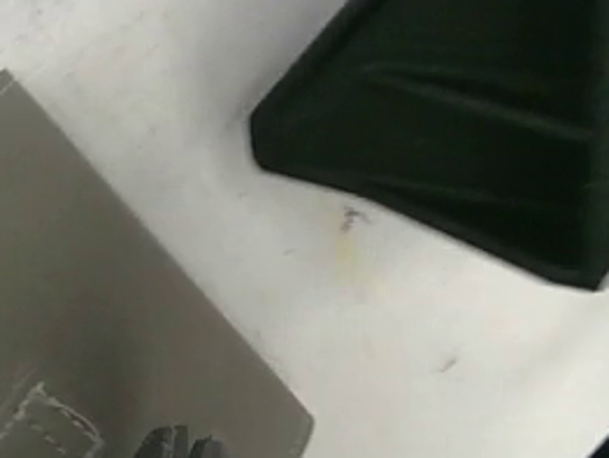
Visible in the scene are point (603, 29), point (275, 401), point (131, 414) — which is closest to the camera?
point (603, 29)

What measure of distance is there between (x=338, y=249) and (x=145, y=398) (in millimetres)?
71

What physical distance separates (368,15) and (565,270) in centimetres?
5.4

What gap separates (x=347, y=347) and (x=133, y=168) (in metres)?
0.072

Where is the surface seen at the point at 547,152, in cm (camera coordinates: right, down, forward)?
(3.8, -1.2, 15.2)

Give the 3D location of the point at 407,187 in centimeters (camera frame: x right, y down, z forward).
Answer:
(1.9, -0.7, 17.2)

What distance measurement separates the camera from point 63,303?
17.6 centimetres

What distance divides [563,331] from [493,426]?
35mm

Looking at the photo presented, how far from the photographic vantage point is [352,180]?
17.9cm

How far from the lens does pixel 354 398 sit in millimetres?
237

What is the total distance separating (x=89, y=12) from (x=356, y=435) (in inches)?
4.83

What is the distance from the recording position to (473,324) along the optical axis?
0.253m

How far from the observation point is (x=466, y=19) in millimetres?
150

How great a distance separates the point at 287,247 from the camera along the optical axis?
0.746ft

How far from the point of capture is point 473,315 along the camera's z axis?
0.253 m

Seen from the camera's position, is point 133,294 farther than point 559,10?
Yes

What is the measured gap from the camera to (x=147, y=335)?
187 mm

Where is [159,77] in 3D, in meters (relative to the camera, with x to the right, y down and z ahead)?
(-0.033, -0.034, 0.212)

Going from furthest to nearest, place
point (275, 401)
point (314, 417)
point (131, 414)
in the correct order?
point (314, 417) → point (275, 401) → point (131, 414)

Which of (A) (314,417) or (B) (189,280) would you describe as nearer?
(B) (189,280)

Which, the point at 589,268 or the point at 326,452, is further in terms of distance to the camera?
the point at 326,452

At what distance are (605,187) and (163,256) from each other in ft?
0.304

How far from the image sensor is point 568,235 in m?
0.150
